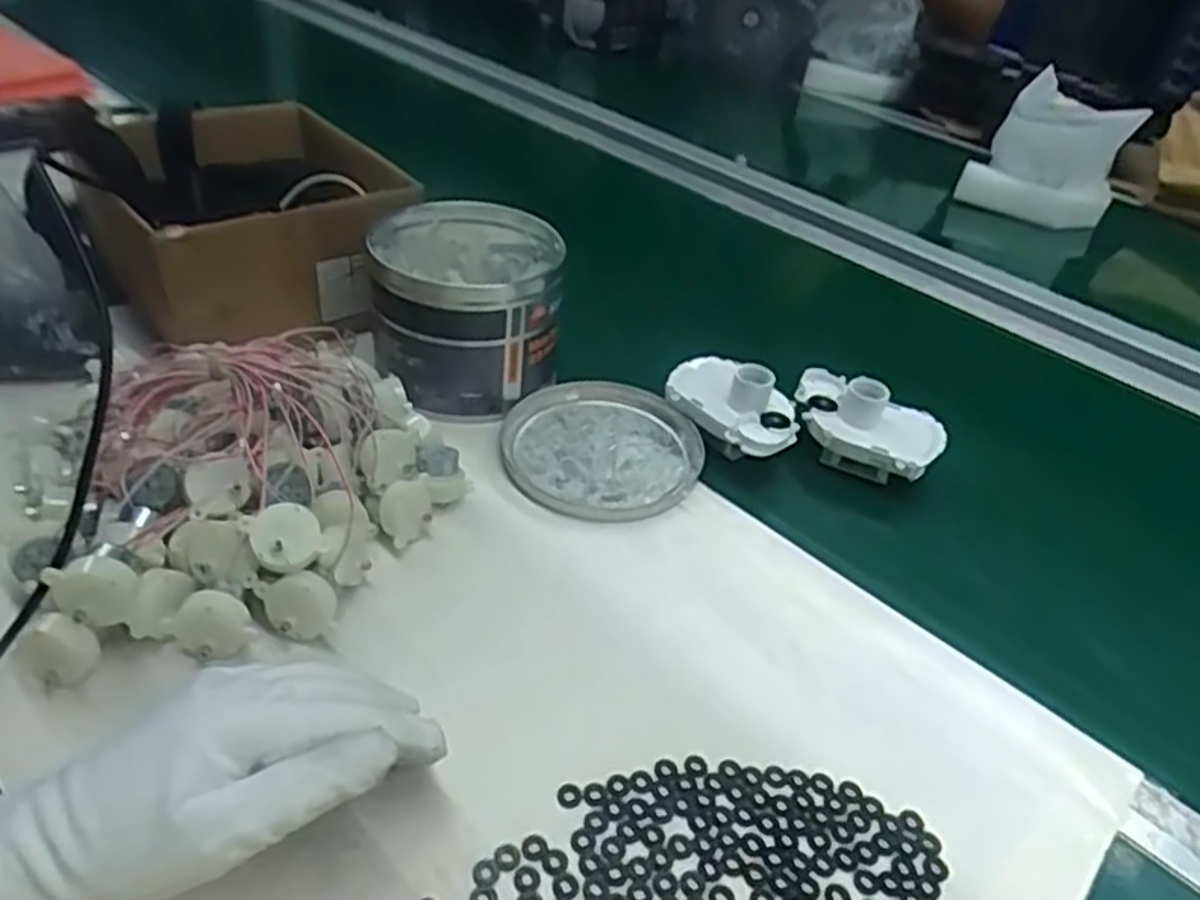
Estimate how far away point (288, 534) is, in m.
0.41
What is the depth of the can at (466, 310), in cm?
60.9
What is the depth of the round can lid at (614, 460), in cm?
57.2
